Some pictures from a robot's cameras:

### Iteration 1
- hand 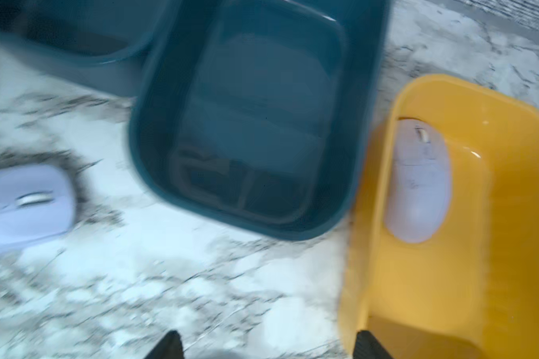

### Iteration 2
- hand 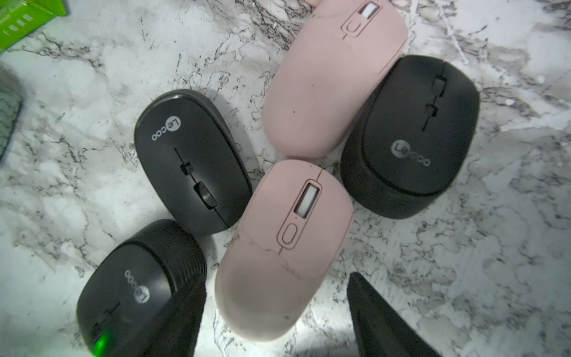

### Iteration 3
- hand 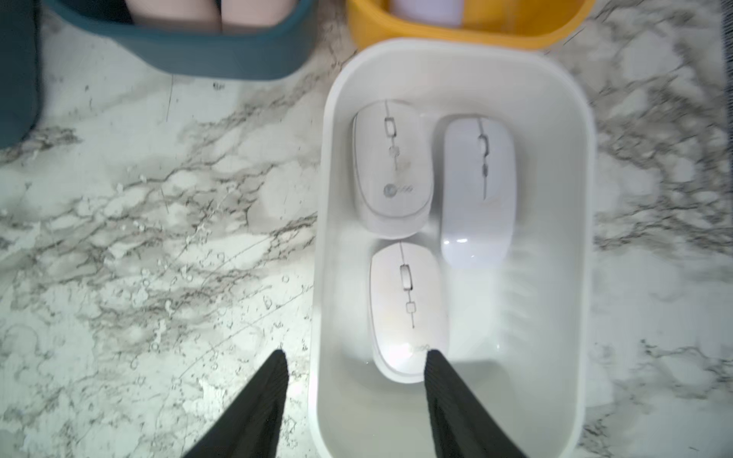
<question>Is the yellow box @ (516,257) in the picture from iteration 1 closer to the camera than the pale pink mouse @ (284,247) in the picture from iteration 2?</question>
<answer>No.</answer>
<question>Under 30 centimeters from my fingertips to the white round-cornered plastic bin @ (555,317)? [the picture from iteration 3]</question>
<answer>Yes.</answer>
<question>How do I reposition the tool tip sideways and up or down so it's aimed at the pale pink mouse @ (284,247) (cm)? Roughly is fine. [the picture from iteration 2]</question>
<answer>0 centimeters right, 1 centimeter up.</answer>
